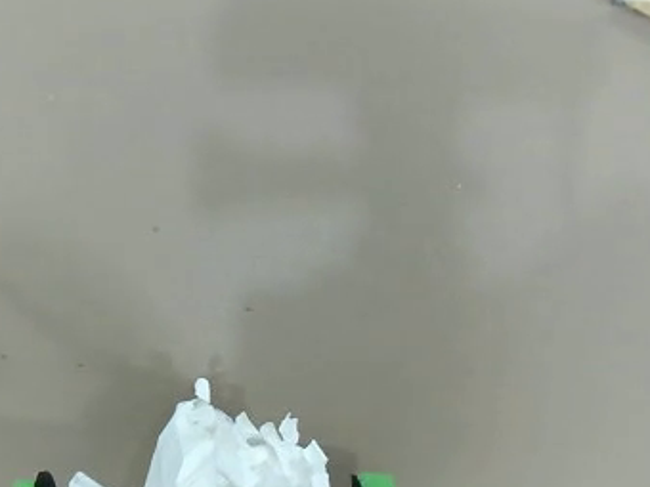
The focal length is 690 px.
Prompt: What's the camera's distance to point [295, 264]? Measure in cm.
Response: Around 14.4 cm

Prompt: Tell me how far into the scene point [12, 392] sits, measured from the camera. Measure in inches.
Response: Around 5.9 in

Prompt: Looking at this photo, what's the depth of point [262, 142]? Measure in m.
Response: Around 0.141 m

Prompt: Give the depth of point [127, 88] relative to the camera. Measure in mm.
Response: Around 140 mm

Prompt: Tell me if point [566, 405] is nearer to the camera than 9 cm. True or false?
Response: False

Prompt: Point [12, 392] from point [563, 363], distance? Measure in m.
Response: Around 0.126 m

